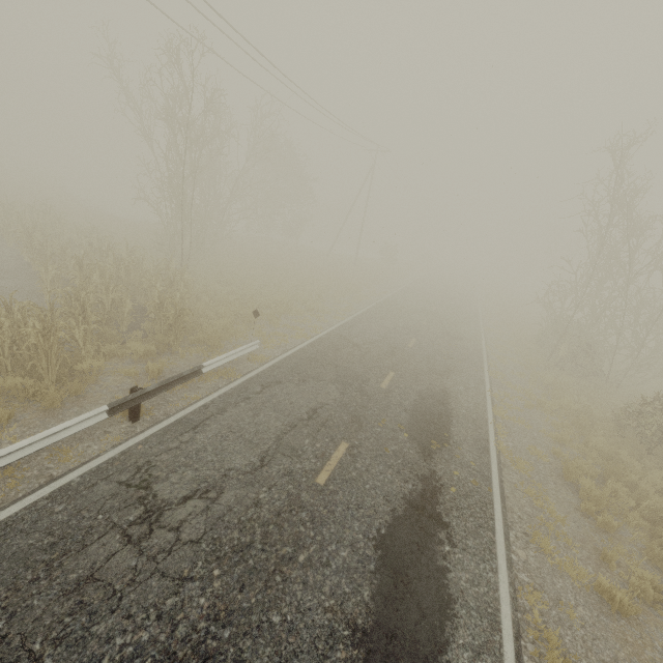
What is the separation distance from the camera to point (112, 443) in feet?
21.9

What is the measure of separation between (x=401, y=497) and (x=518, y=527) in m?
2.78

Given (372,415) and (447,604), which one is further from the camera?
(372,415)

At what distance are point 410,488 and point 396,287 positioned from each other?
2575 centimetres

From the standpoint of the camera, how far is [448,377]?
1352 centimetres

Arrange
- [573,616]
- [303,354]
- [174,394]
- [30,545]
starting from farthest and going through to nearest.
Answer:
1. [303,354]
2. [174,394]
3. [573,616]
4. [30,545]

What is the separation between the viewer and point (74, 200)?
33562 mm

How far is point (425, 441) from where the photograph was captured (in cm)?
896

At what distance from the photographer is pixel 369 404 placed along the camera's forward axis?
998 centimetres

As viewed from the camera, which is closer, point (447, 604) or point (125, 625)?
point (125, 625)

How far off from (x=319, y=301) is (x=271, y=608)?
54.3ft

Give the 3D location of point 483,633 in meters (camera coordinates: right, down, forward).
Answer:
(2.26, 4.49, 4.93)

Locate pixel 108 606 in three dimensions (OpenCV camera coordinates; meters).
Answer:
(-2.76, 3.40, 4.09)

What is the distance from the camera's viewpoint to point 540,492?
8.50 meters

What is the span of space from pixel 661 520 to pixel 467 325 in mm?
15194

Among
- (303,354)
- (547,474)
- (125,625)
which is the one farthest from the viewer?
(303,354)

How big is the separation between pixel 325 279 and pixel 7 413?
20632 millimetres

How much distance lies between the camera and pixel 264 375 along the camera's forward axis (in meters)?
10.3

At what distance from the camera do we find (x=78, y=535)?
15.8 ft

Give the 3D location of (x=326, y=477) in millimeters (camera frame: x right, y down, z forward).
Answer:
(-97, 3027, 6895)

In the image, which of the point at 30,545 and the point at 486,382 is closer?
the point at 30,545

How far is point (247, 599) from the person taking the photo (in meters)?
4.51
